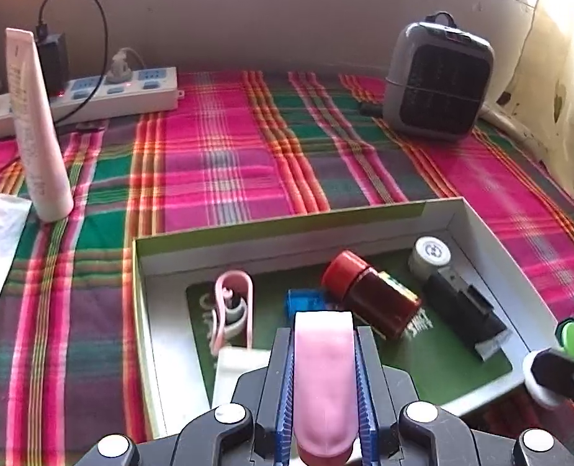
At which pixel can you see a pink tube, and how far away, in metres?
(36,129), 0.205 metres

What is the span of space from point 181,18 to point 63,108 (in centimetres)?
22.7

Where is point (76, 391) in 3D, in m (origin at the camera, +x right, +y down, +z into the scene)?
(-0.116, 0.085, 0.172)

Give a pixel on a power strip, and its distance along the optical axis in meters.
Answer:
[104,98], 0.361 meters

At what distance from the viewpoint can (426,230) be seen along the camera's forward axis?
287 millimetres

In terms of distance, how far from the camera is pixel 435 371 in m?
0.205

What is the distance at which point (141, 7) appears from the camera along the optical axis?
17.59 inches

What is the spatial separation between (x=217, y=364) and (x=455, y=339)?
0.489 feet

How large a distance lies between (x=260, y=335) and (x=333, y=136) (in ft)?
0.810

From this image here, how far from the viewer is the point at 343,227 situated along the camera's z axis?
10.02 inches

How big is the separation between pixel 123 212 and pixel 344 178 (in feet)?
0.622

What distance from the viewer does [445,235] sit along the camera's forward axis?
292 mm

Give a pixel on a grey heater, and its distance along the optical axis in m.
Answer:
(439, 80), 0.365 m

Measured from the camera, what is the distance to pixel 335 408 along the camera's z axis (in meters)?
0.095

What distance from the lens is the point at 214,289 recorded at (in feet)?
0.760

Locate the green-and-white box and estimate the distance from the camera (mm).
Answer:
(284, 222), 237 mm

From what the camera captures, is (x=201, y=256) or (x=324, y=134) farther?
(x=324, y=134)

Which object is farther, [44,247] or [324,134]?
[324,134]

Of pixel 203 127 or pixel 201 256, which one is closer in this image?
pixel 201 256

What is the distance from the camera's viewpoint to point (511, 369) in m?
0.207

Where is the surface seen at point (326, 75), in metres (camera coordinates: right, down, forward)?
(0.054, -0.230, 0.523)
